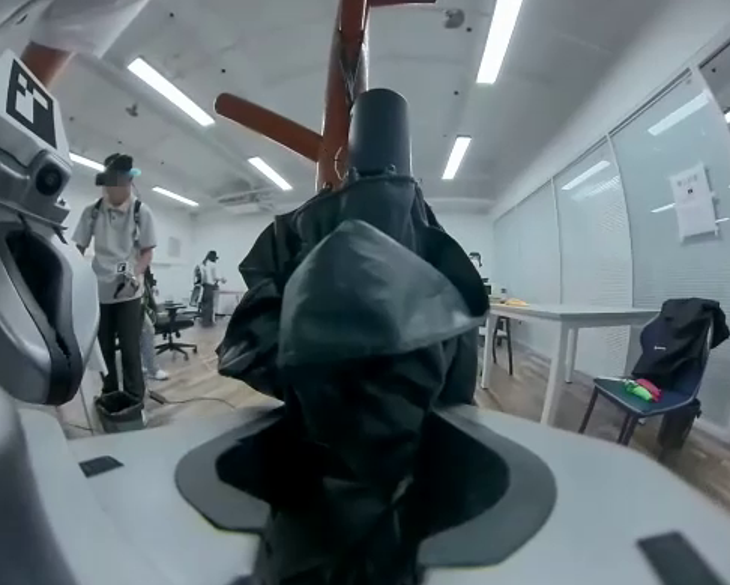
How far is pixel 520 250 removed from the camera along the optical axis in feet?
11.519

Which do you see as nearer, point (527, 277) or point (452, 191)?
point (527, 277)

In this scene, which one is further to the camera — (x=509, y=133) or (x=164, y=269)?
(x=164, y=269)

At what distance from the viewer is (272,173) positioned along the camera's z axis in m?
3.604

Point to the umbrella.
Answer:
(365,307)

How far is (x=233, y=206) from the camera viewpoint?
5187mm

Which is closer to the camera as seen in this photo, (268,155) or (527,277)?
(527,277)

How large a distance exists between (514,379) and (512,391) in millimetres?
327

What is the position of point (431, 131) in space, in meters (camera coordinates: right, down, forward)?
(1.239, -2.933, 3.531)

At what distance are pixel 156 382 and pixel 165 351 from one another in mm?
1110

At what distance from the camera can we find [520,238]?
3.495 meters

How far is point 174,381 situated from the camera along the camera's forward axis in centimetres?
169.8

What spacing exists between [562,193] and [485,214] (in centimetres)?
249.1

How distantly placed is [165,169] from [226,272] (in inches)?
117.90

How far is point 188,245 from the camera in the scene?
542.4 centimetres

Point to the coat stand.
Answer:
(349, 23)

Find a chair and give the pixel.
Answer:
(649, 409)

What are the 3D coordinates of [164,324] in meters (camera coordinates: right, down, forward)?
(-2.357, 0.385, 2.124)

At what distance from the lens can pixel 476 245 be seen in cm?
469.9

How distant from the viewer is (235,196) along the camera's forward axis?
195.34 inches
